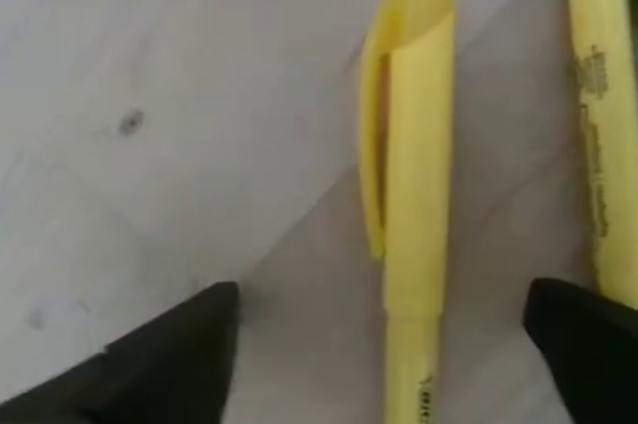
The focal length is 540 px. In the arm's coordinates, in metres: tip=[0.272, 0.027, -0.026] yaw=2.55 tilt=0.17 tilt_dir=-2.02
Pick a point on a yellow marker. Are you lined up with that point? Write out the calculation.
Yellow marker: at (411, 260)
Spot straight below the gripper: (385, 299)
Error right in the picture ≈ 0.003 m
Error up in the picture ≈ 0.013 m
Picture right, in the arm's axes = (cos(yaw), sin(yaw)) = (cos(2.55), sin(2.55)) = (-0.830, 0.558)
Picture up, in the arm's axes = (-sin(yaw), cos(yaw)) = (-0.558, -0.830)
Move = error right × picture right + error up × picture up = 0.003 × (-0.830, 0.558) + 0.013 × (-0.558, -0.830) = (-0.010, -0.009) m
New position = tip + move = (0.272, 0.027) + (-0.010, -0.009) = (0.262, 0.018) m
Distance to move = √((-0.010)² + (-0.009)²) = 0.013 m
Lined up (within 0.02 m)? 0.013 < 0.02, so yes
